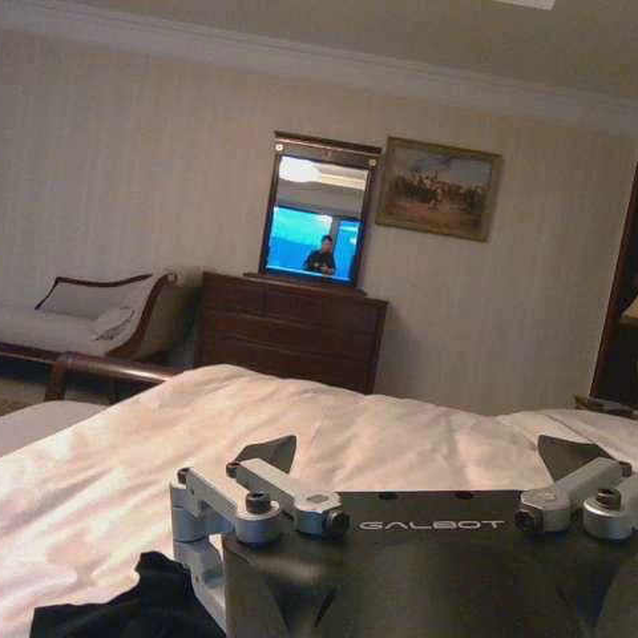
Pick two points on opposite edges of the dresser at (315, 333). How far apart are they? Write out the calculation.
True size ≈ 110.7 cm
Edges: (200, 314), (379, 344)
Size in pixels = √((379 − 200)² + (344 − 314)²) = 181 px
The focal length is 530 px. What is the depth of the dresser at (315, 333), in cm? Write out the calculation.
Depth = focal length × true size ÷ size in pixels = 530 × 110.7 ÷ 181 = 324.1 cm
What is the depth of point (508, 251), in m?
3.654
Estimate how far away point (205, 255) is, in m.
3.627
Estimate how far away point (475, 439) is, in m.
1.426
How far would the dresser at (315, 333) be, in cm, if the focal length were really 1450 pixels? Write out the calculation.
Depth = focal length × true size ÷ size in pixels = 1450 × 110.7 ÷ 181 = 886.8 cm
